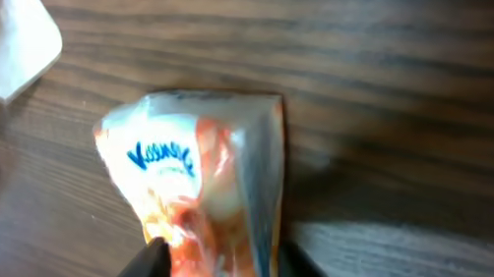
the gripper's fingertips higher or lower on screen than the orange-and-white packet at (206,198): lower
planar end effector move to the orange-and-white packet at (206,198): 0.6 centimetres left, then 2.5 centimetres up
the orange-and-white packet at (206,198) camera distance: 7.8 centimetres
